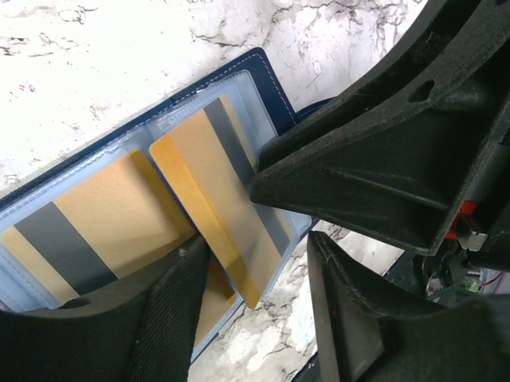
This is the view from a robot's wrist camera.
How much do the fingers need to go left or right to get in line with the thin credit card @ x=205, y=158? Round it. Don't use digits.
Left by two centimetres.
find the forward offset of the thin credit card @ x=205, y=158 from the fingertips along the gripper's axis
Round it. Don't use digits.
Two centimetres.
